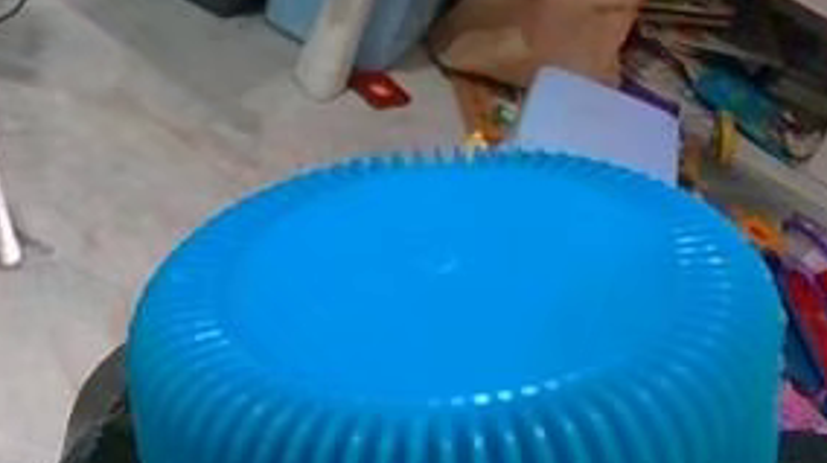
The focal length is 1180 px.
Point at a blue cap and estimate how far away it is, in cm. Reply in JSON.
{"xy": [414, 333], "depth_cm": 6.0}
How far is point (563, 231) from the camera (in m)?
0.067
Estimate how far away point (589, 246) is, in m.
0.065
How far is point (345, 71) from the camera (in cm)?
163.9
